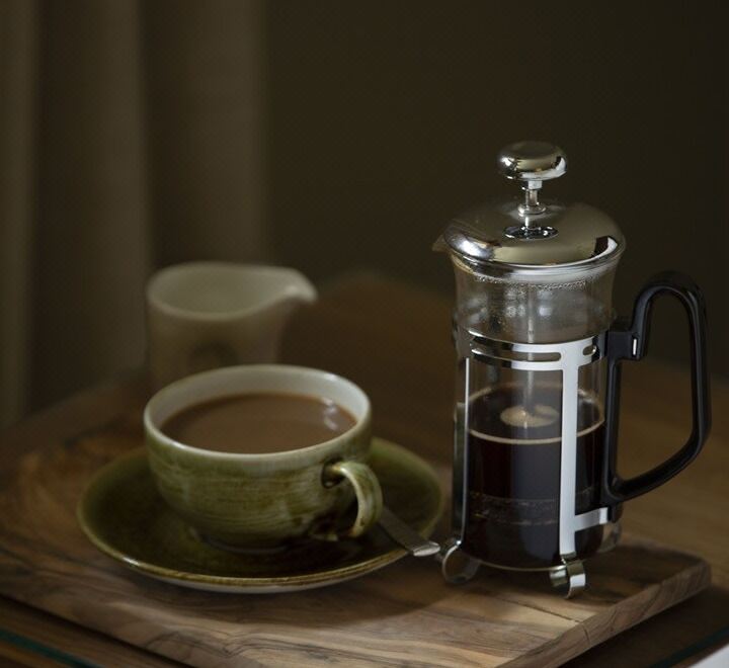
From the look of it, the french press at pixel <548, 379> is 88.2cm from the camera.
At full length, the glazed green pottery at pixel <217, 569> measures close to 15.7cm.
The chrome lid of french press at pixel <534, 221> is approximately 7.0cm in width.
In reality, the green ceramic cup is 10.3cm wide.
The estimated width of the french press at pixel <548, 379> is 10.6cm.
The distance from the camera to the glazed green pottery at pixel <217, 569> comes out to 91.7cm.
